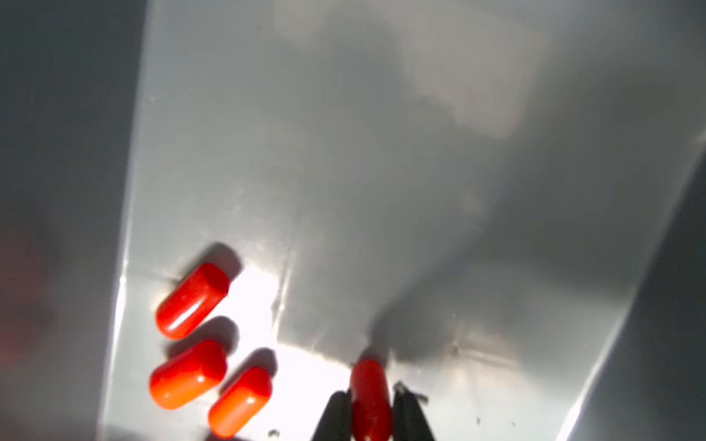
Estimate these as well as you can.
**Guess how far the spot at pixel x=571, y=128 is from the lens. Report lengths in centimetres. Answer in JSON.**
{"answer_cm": 9}

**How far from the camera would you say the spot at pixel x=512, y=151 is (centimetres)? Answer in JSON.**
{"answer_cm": 9}

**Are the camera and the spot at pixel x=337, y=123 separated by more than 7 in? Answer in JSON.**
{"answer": false}

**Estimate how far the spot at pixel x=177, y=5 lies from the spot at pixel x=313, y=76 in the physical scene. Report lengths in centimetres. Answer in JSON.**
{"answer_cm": 3}

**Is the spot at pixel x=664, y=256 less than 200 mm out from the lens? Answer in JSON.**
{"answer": true}

